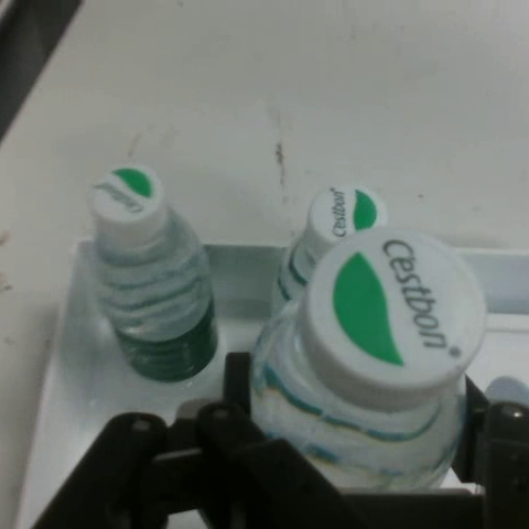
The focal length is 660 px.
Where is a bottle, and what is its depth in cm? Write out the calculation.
Position in the image: (152, 270)
Edges: (95, 281), (207, 266)
Size in pixels = √((207 − 95)² + (281 − 266)²) = 113 px
Real size ≈ 5.4 cm
Depth = focal length × real size / size in pixels = 660 × 5.4 / 113 = 31.5 cm
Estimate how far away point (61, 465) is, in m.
0.374
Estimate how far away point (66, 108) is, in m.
0.542
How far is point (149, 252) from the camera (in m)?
0.292
